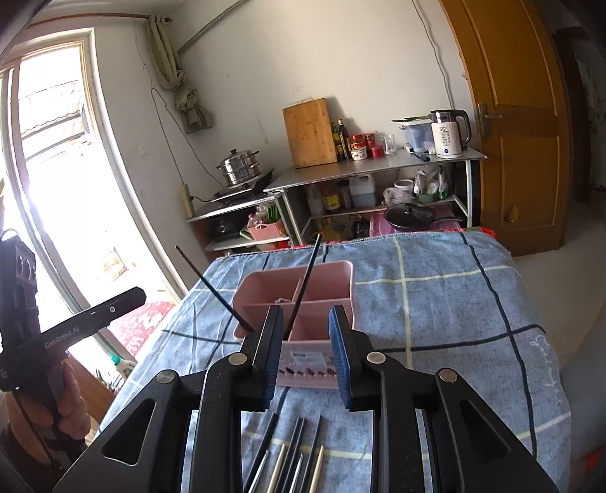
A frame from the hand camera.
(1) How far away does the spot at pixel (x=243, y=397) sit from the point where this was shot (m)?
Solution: approx. 0.063 meters
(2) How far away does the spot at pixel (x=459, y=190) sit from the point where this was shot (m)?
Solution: approx. 1.218 meters
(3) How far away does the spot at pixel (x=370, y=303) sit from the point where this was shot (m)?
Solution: approx. 0.394 meters
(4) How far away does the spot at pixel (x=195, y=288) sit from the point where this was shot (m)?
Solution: approx. 0.623 meters
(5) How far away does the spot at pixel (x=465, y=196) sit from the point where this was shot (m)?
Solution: approx. 1.139 meters
